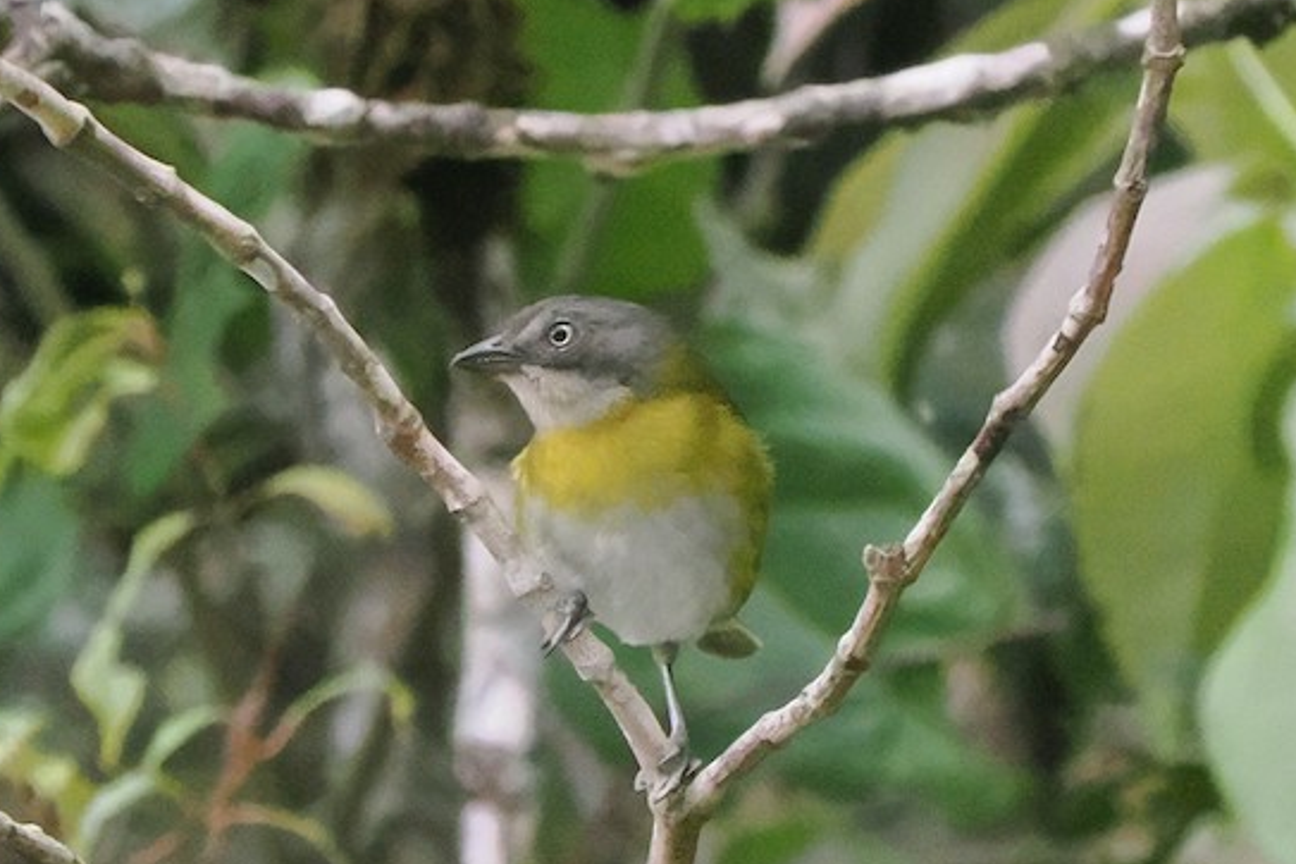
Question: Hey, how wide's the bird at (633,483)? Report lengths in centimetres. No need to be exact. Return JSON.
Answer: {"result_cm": 5}

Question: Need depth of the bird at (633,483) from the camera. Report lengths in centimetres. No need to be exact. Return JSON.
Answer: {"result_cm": 83}

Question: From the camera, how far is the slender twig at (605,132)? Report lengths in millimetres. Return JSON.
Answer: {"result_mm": 756}

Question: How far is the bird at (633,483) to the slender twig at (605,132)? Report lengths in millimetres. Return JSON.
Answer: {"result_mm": 100}

